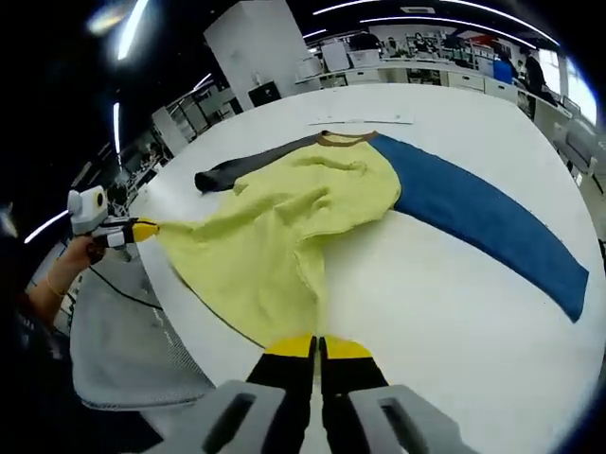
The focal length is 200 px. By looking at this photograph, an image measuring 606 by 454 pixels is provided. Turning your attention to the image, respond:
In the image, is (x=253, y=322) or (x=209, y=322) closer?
(x=253, y=322)

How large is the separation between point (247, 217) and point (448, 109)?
0.581 metres

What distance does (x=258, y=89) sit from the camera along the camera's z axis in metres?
2.057

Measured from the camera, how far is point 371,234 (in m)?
0.205

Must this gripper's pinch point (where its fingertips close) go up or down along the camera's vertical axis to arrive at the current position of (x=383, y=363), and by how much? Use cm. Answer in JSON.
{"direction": "down", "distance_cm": 4.1}

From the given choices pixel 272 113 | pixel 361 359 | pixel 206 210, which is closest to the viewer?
pixel 361 359

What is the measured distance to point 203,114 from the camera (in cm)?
420.2

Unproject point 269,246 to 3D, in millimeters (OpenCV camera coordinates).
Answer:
(-53, 5, 238)

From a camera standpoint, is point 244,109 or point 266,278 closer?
point 266,278

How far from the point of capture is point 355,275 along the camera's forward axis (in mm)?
185

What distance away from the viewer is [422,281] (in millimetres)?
157

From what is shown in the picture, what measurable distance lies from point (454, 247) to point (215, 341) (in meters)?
0.280

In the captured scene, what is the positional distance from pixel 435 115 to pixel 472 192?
1.021 feet

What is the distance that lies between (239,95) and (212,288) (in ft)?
11.080

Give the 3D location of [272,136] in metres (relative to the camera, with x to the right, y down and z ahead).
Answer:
(-0.126, -0.326, 0.545)

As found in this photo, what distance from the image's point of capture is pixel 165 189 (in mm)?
724

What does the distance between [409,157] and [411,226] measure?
15.4cm

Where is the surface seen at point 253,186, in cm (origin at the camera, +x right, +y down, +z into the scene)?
(-10.4, -9.7, 32.7)

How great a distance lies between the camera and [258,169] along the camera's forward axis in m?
0.395

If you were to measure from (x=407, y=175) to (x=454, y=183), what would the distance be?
69 mm

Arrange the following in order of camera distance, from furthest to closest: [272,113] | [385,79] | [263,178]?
[385,79] → [272,113] → [263,178]

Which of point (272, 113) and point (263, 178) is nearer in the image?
point (263, 178)

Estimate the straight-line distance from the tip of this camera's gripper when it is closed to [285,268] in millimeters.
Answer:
95

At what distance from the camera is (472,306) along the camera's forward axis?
0.124 metres

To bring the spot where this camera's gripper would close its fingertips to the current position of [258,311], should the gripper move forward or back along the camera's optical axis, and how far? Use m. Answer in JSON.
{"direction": "forward", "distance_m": 0.067}

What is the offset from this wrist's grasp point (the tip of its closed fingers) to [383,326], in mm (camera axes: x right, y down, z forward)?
(48, 15, 21)

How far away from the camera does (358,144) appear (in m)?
0.334
